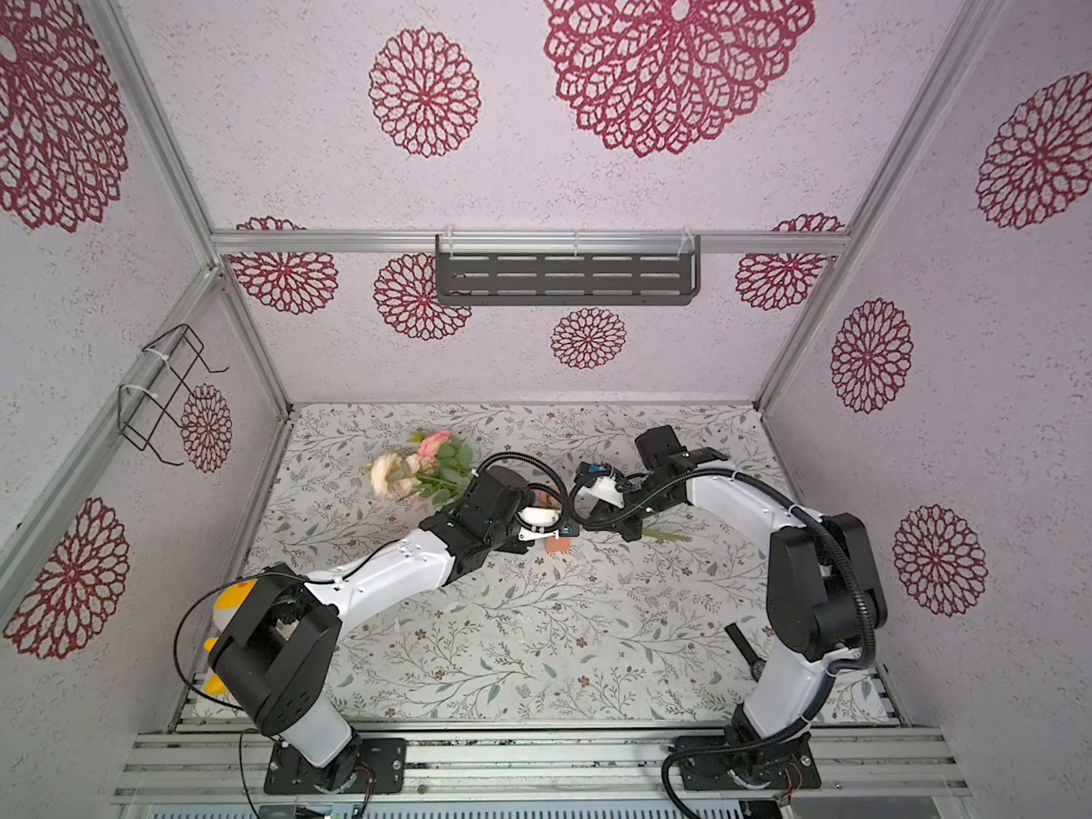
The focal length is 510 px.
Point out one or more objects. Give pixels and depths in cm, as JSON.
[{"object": "aluminium rail frame", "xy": [166, 774], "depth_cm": 76.4}]
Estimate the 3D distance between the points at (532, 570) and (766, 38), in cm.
91.2
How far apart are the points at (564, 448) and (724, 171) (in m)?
0.60
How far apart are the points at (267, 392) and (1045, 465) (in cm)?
137.2
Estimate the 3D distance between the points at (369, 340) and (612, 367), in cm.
56.7
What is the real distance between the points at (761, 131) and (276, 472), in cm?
112.3
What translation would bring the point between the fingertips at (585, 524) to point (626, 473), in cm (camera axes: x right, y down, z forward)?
5.4, -9.5, -8.3
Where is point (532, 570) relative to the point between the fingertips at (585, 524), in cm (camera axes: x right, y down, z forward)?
-9.2, 9.3, 4.7
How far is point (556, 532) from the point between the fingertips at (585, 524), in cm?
18.9
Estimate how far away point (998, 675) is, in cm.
69.9
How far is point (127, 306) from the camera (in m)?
0.76
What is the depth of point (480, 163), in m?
0.86
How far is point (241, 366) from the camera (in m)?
1.12
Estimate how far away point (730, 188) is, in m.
0.89
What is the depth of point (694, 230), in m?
0.94
